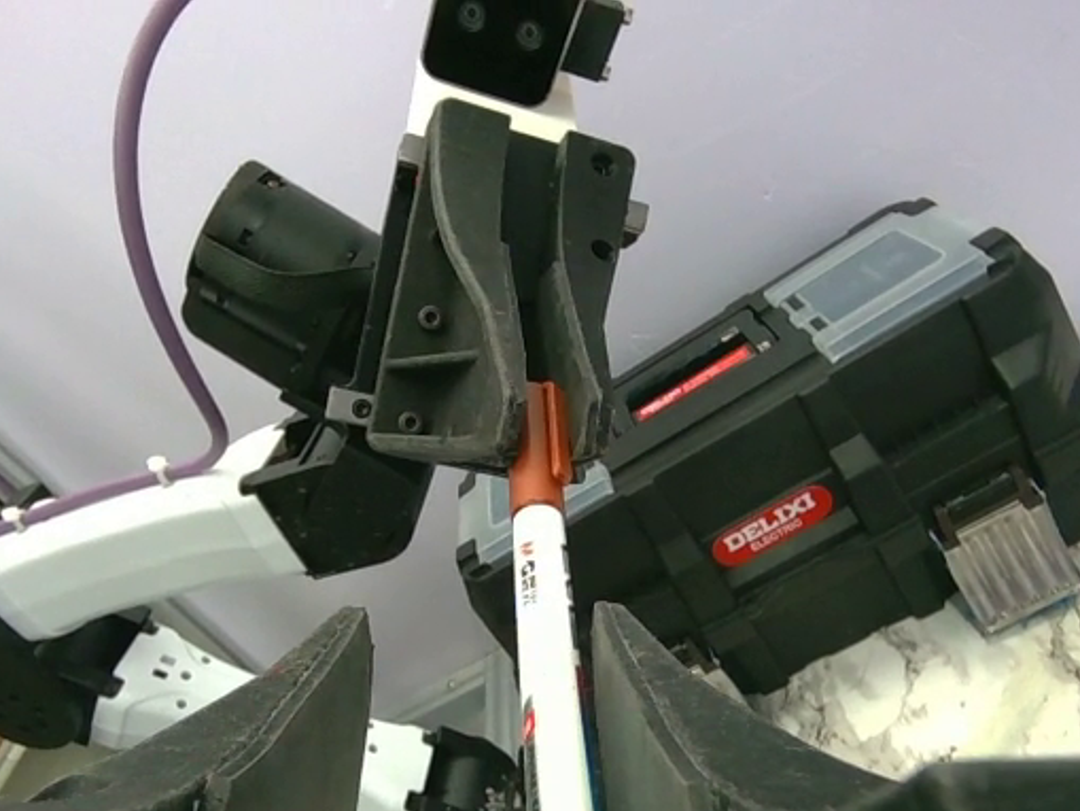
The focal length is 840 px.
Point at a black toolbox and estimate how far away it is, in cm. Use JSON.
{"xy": [871, 442], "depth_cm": 49.4}
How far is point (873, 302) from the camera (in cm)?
50.8
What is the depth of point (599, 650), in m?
0.127
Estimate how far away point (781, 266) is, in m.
0.645
